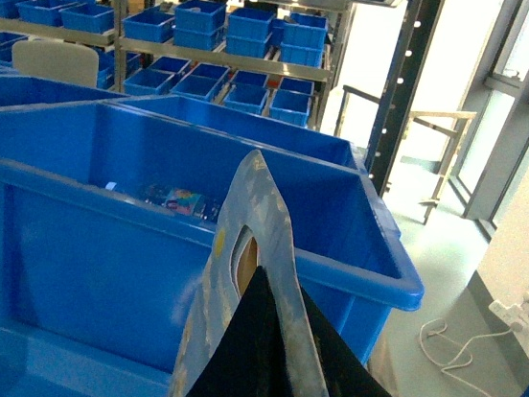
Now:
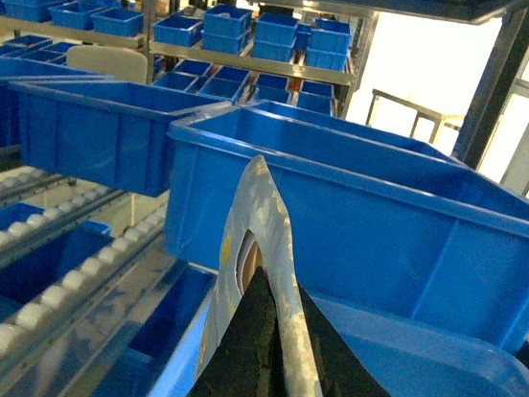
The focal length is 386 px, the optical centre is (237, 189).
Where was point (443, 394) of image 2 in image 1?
out of view
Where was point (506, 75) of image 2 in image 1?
[414, 63]
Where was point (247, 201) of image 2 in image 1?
moved
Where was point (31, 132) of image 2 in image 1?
out of view
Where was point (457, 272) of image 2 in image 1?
hidden
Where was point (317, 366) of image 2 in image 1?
on the gripper
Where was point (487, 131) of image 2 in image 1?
[400, 129]
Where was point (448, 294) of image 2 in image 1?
hidden
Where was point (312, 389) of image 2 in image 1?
on the gripper
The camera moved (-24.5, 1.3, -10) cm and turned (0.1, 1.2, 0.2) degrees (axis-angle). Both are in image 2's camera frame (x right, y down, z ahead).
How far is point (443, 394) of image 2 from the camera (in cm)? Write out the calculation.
Match in image 1: out of view, so can't triangulate
Depth by eye ≈ 38.4 cm
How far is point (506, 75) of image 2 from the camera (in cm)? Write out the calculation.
Match in image 1: (414, 63)
Lens distortion: small
With the camera's turn undone = (414, 63) rotated by (-0.1, -1.2, -0.2) degrees = (404, 64)
Disparity in x = 404 - 506 = -102 px
Pixels from centre = 404 - 237 = 167 px
Depth = (focal length * move right - pixels from centre * move ahead) / disparity = (386 * (-24.5) - 167 * (-10)) / (-102) = (-9457 - (-1670)) / (-102) = -7787 / (-102) = 76.3 cm
